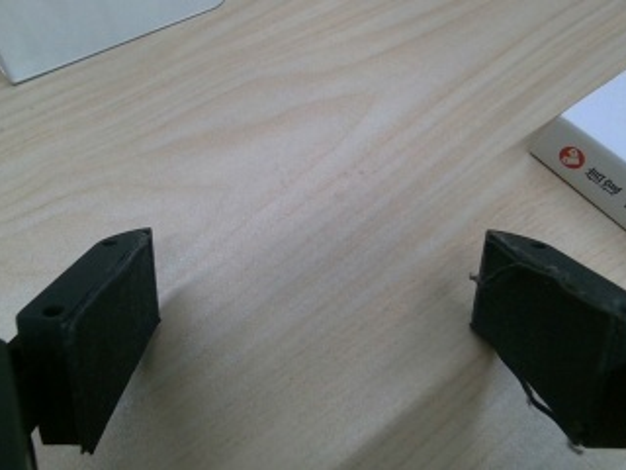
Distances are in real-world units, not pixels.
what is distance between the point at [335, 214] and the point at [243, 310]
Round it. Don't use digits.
four centimetres
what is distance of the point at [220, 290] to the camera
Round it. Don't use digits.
ten centimetres
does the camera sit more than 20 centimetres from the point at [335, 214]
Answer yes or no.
no
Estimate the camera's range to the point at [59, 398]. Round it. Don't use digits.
six centimetres
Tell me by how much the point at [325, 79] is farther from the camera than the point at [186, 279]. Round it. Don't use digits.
four centimetres
